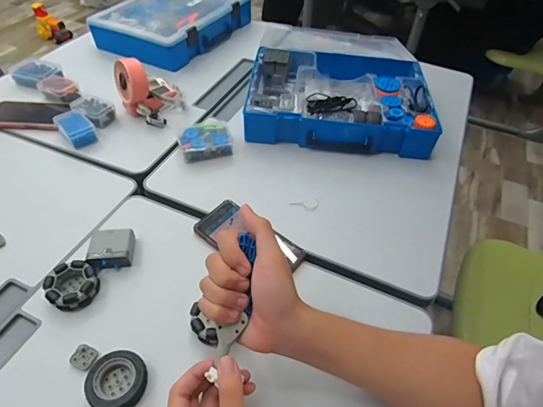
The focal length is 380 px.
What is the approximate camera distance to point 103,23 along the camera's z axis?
88.9 cm

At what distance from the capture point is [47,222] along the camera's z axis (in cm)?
58.2

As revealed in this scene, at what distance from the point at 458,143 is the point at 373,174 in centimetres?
23.7

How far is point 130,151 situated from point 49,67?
0.340m

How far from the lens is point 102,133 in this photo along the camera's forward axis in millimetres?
727

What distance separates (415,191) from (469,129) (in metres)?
1.348

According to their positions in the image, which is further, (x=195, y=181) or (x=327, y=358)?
(x=195, y=181)

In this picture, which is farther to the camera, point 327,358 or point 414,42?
point 414,42

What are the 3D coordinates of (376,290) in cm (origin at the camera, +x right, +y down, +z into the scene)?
(14.6, 12.1, 51.8)

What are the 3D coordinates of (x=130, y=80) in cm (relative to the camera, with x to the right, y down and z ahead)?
(-26.4, -23.1, 71.0)

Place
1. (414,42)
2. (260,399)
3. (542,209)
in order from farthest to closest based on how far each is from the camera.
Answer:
(414,42)
(542,209)
(260,399)

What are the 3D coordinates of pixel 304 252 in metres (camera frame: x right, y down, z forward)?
(0.049, 0.072, 0.547)

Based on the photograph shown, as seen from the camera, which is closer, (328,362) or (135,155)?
(328,362)

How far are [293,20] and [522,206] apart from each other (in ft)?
4.847

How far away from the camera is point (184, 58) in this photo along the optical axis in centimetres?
89.3

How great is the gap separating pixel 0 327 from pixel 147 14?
0.771m

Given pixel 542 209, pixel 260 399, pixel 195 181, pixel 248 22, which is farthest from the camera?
pixel 542 209

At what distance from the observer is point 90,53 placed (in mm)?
922

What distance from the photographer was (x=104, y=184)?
0.636 m

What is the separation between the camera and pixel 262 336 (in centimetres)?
36.0

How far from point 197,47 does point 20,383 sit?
77.5cm

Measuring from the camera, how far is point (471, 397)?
1.236ft

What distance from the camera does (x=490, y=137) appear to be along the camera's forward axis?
1.713m
